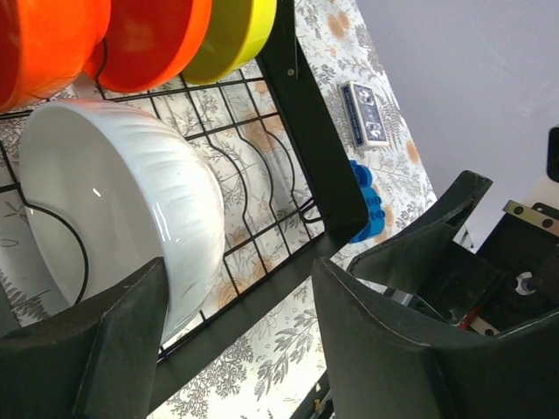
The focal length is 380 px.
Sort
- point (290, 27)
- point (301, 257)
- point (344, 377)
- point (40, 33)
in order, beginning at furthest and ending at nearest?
point (301, 257)
point (290, 27)
point (40, 33)
point (344, 377)

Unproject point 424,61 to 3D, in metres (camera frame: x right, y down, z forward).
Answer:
(0.240, -0.248, 0.650)

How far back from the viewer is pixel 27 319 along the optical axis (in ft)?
0.64

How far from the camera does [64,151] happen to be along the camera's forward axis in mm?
172

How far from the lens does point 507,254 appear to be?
272 mm

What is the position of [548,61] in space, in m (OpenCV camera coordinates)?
(0.383, -0.212, 0.570)

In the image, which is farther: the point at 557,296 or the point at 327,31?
the point at 327,31

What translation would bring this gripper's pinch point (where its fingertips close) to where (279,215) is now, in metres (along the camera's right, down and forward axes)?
(0.014, -0.015, 0.219)

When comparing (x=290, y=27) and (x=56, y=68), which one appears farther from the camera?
(x=290, y=27)

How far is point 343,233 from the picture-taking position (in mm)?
364

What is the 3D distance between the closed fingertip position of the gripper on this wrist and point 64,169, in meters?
0.11

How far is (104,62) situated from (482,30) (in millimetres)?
581

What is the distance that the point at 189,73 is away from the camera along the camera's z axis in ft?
0.92

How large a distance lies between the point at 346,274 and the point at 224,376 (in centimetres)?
19.8

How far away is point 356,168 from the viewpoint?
45.6 centimetres

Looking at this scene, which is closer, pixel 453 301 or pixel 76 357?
pixel 76 357

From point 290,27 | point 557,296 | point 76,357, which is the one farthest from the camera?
point 290,27

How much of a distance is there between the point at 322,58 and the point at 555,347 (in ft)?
1.69

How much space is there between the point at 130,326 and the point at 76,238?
0.13 metres

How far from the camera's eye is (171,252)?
0.13m

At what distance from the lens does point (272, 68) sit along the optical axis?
0.34m

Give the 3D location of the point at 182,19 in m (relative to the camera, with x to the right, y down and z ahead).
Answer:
(-0.052, -0.100, 0.194)

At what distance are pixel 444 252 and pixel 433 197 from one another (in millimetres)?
409

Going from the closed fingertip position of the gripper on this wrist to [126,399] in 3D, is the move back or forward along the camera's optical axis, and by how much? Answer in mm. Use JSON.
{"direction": "back", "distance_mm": 61}

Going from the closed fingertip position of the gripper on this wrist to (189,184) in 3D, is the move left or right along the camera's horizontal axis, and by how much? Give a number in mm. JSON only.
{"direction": "left", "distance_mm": 20}

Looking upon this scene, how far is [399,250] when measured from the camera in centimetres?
26.6

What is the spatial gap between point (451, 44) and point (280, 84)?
417 millimetres
